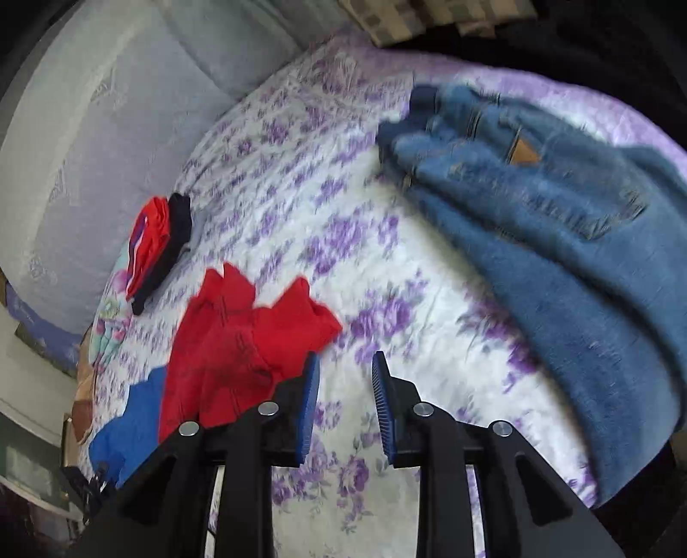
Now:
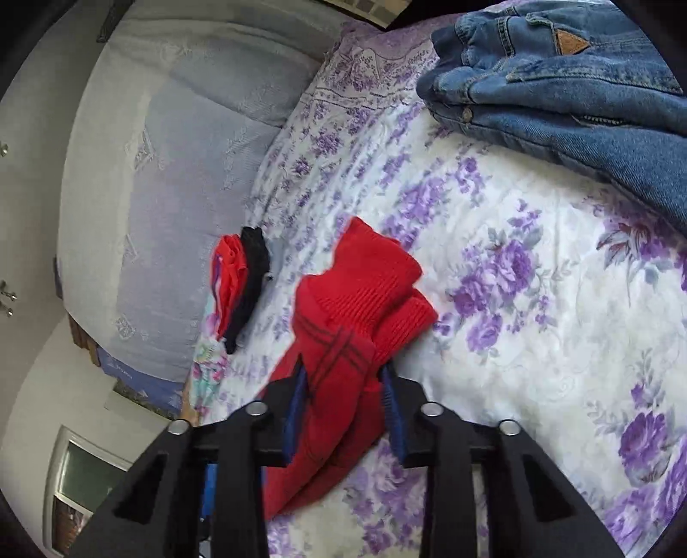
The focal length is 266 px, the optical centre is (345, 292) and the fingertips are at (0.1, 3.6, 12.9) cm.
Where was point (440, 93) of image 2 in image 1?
[393, 154]
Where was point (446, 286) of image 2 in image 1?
[347, 313]
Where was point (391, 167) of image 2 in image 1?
[328, 189]
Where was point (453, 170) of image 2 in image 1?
[378, 219]
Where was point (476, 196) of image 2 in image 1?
[388, 251]
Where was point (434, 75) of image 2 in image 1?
[396, 131]
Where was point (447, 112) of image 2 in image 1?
[392, 168]
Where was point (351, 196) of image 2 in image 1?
[284, 199]
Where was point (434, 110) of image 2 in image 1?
[383, 160]
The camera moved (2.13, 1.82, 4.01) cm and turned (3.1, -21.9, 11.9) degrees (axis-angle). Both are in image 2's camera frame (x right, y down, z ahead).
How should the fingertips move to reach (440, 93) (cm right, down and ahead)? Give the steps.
Match in image 1: (393, 154)
Lens distortion: too large to triangulate
Depth by eye ~ 13.1 cm
Right of the camera ~ 6.3 cm
Down from the camera ~ -13.2 cm
From the fingertips = (right, down, depth) - fingertips = (6.3, -13.2, 13.1) - (0.1, 3.6, 12.9) = (6.2, -16.8, 0.2) cm
Between the fingers? no
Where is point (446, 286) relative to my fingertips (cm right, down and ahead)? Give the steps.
Match in image 1: (347, 313)
Lens distortion: small
Corrected for the turn = (347, 313) rotated by (-3.1, 21.9, -11.9) degrees = (460, 318)
Shift in y = 318 - 286 = 32 px
Pixels from centre = 318 - 292 = 26 px
Depth = (focal length * move down - pixels from centre * move ahead) / shift = (266 * 1.82 - 26 * 4.01) / 32 = (484.12 - 104.26) / 32 = 379.86 / 32 = 11.9 cm
Right of the camera ~ 4.8 cm
Down from the camera ~ -0.3 cm
From the fingertips = (right, down, depth) - fingertips = (4.8, -0.3, 11.9) - (0.1, 3.6, 12.9) = (4.7, -3.9, -1.0) cm
Between the fingers? no
